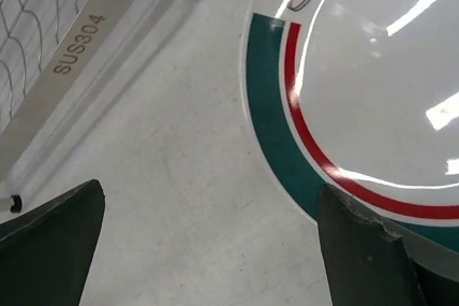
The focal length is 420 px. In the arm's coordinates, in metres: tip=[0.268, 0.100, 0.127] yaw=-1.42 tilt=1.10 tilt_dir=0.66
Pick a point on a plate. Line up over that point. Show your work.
Plate: at (405, 72)
Spot straight below the gripper: (349, 179)
Error right in the picture: about 0.029 m
Error up in the picture: about 0.054 m
Picture right, in the arm's axes = (cos(yaw), sin(yaw)) = (cos(-1.42), sin(-1.42)) = (0.150, -0.989)
Picture up, in the arm's axes = (-sin(yaw), cos(yaw)) = (0.989, 0.150)
Move = error right * picture right + error up * picture up = 0.029 * (0.150, -0.989) + 0.054 * (0.989, 0.150) = (0.058, -0.021) m
Goal = tip + move = (0.268, 0.100) + (0.058, -0.021) = (0.326, 0.079) m
Distance to move = sqrt(0.058^2 + (-0.021)^2) = 0.062 m
Lined up to begin with (within 0.02 m)? 0.062 >= 0.02, so no
